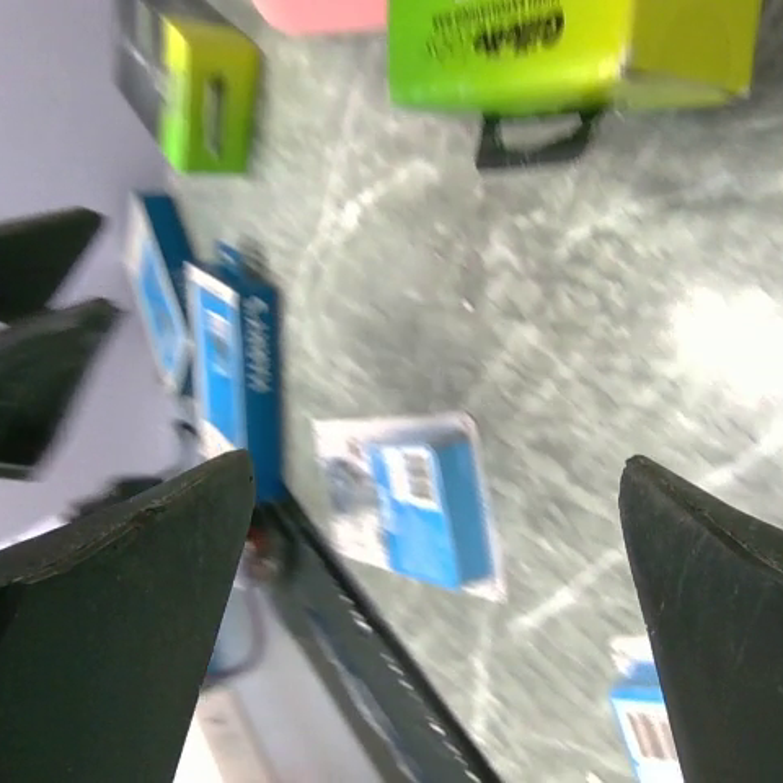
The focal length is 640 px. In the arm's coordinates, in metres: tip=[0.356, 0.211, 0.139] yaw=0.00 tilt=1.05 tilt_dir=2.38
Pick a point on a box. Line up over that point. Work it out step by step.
Box: at (186, 66)
Where the gripper would land: (724, 388)
Error right in the image ≈ -0.380 m
Error up in the image ≈ 0.169 m
Image right, in the arm's axes = (cos(yaw), sin(yaw)) = (cos(0.00), sin(0.00)) = (1.000, 0.000)
Image up, in the arm's axes = (-sin(yaw), cos(yaw)) = (0.000, 1.000)
Move = error right × image right + error up × image up = -0.380 × (1.000, 0.000) + 0.169 × (0.000, 1.000) = (-0.380, 0.169) m
Goal = tip + move = (0.356, 0.211) + (-0.380, 0.169) = (-0.024, 0.380) m
Length of the move = √((-0.380)² + 0.169²) = 0.416 m
Lined up before the move (within 0.02 m)? 0.416 ≥ 0.02, so no
